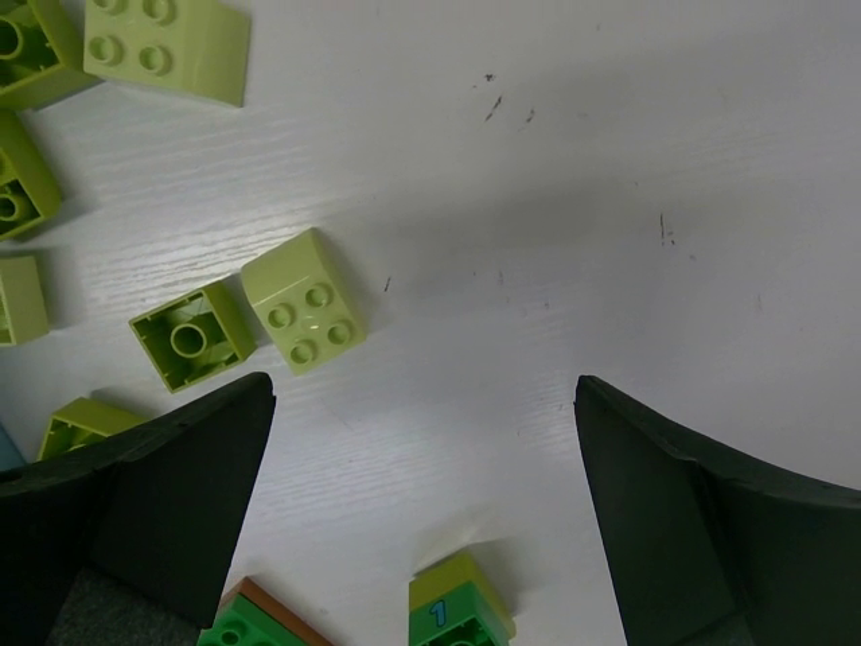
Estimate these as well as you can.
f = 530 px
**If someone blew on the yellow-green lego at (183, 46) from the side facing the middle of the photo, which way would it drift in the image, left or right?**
Left

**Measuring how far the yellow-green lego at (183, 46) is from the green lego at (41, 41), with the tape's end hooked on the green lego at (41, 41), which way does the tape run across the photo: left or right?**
Right

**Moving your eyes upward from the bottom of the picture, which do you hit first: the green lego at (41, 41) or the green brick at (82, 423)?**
The green brick

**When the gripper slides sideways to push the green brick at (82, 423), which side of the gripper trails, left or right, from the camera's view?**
Right

